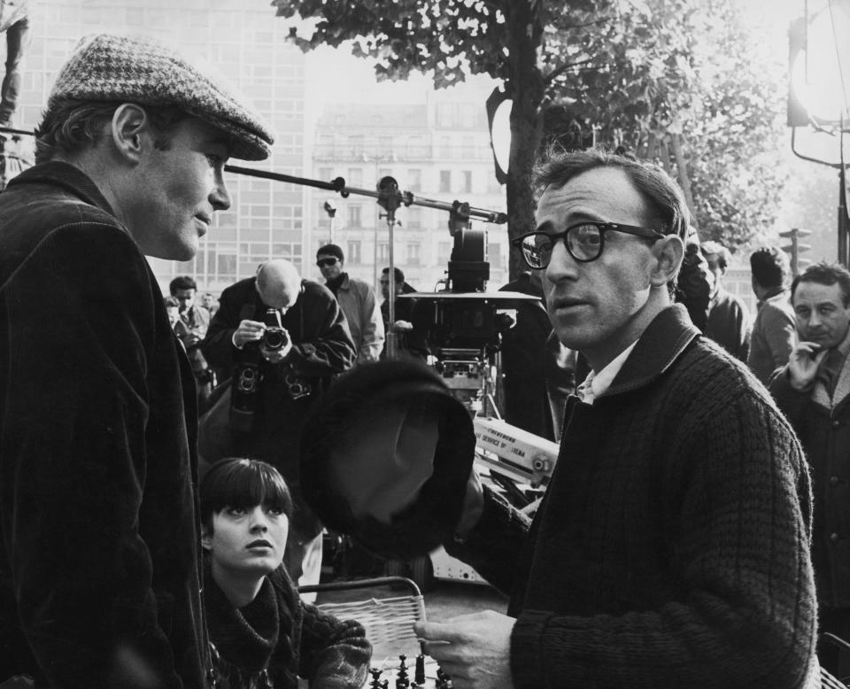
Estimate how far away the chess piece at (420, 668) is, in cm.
292.4
